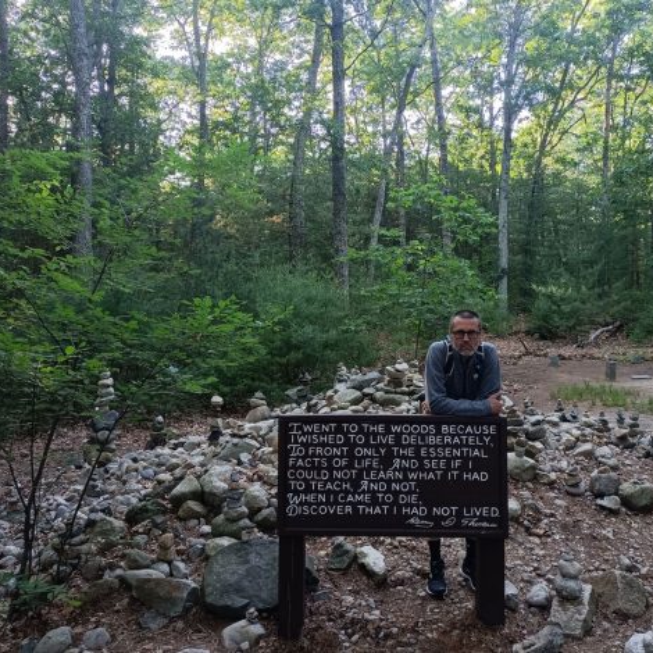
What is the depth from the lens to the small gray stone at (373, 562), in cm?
406.6
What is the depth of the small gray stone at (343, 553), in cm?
415.6
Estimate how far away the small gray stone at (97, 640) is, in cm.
340.8
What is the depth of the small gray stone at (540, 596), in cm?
380.7
